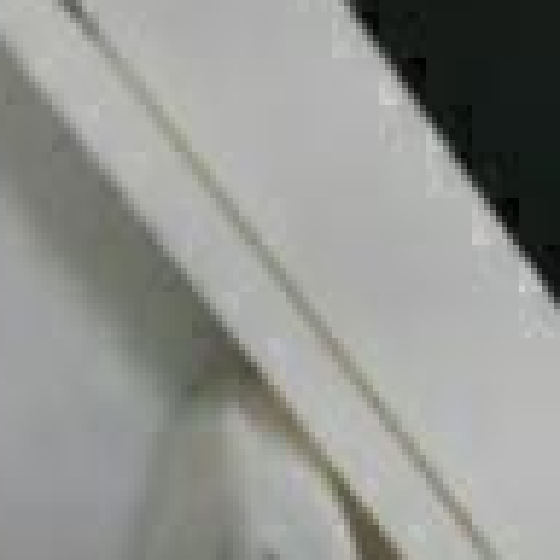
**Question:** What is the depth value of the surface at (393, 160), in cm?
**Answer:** 12

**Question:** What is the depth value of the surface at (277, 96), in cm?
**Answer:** 12

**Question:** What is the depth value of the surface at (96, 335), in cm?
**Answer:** 15

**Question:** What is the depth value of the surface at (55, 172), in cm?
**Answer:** 14

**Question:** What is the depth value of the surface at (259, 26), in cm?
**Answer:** 12

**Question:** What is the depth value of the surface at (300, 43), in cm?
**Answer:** 12

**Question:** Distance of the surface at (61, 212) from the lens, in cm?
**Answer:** 14

